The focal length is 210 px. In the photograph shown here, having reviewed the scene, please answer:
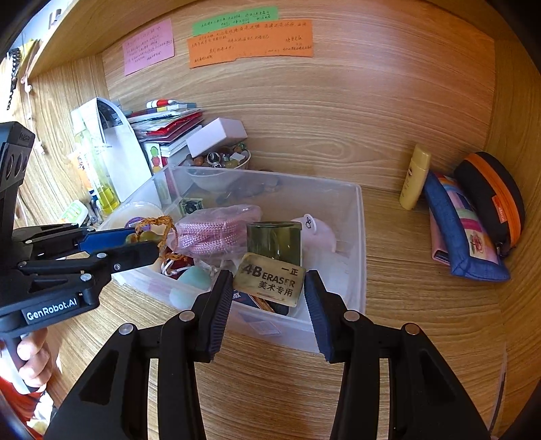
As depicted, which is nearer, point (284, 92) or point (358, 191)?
point (358, 191)

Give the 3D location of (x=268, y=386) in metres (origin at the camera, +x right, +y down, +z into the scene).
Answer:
(0.001, 0.131, 0.133)

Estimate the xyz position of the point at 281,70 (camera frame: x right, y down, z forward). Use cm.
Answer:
(2.1, -22.8, 24.8)

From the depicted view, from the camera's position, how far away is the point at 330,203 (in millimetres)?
227

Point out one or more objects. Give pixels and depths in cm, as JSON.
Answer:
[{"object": "charm", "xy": [148, 233], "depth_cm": 14.8}]

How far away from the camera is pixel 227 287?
0.104 m

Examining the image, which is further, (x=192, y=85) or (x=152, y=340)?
(x=192, y=85)

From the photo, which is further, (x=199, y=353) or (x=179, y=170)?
(x=179, y=170)

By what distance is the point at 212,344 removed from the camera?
0.068m

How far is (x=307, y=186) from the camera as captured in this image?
22.3 centimetres

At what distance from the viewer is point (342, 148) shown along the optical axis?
303 mm

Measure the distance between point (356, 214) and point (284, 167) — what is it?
20.3 cm

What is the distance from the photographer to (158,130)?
24.2cm

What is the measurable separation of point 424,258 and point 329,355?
233mm

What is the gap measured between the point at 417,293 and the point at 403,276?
2.7 centimetres

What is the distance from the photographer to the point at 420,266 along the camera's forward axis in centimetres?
20.3

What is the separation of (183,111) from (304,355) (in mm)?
342

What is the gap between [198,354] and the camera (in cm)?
6.2
